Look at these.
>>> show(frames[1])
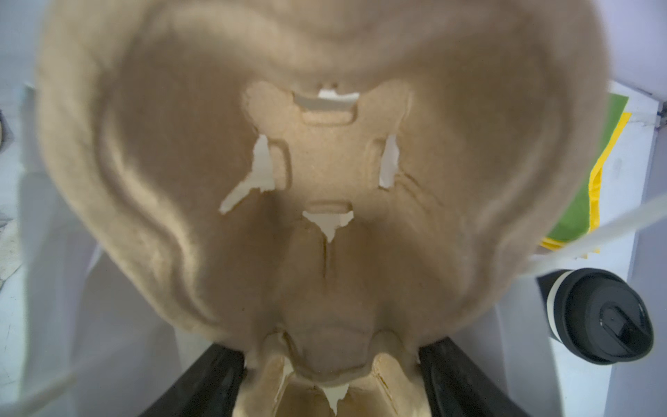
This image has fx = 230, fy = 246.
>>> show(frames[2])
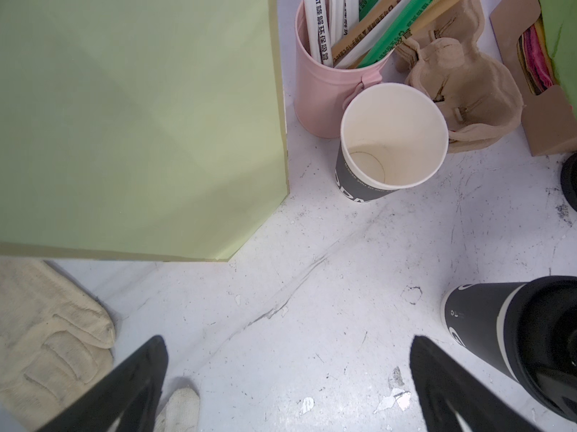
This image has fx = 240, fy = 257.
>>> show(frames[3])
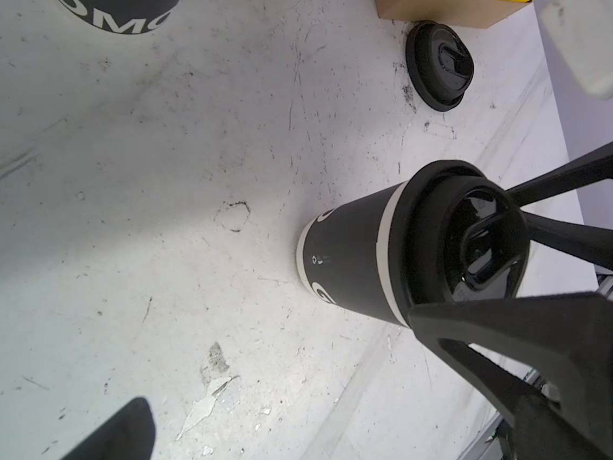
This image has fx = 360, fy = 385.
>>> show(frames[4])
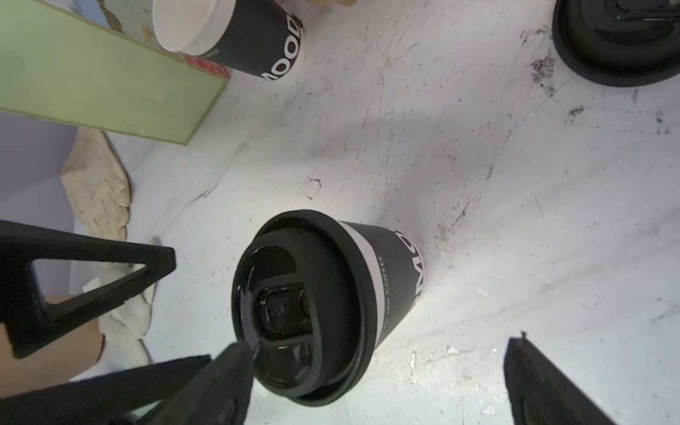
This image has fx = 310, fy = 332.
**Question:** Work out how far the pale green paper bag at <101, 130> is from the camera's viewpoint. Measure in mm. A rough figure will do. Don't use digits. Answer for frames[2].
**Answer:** sixty-nine millimetres

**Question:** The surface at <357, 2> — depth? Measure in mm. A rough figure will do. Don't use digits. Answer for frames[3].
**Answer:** three hundred twenty-three millimetres

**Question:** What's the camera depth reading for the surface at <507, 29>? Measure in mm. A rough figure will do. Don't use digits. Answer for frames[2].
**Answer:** three hundred eighteen millimetres

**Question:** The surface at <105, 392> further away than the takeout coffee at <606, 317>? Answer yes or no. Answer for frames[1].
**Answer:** yes

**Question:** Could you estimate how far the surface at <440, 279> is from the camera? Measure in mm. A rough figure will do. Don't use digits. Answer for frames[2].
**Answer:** two hundred eighty-six millimetres

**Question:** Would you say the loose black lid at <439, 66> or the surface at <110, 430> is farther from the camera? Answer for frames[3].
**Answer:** the loose black lid at <439, 66>

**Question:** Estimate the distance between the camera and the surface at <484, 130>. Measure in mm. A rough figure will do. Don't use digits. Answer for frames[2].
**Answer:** two hundred thirty-nine millimetres

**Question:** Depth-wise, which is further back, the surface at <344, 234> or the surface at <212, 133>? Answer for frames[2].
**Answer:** the surface at <344, 234>

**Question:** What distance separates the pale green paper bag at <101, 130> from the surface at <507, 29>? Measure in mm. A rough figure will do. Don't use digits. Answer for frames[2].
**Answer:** four hundred seventy-six millimetres

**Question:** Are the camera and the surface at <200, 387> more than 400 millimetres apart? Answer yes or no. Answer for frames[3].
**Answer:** no

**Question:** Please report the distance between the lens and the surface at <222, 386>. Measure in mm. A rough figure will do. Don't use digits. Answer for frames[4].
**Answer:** eighty-eight millimetres

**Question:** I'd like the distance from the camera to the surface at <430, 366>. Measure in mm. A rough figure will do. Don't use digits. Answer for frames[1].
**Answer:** seventy-one millimetres

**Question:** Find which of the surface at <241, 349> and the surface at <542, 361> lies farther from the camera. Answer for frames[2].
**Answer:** the surface at <241, 349>

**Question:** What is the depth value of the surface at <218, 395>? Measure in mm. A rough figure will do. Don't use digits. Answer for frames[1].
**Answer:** sixty-eight millimetres

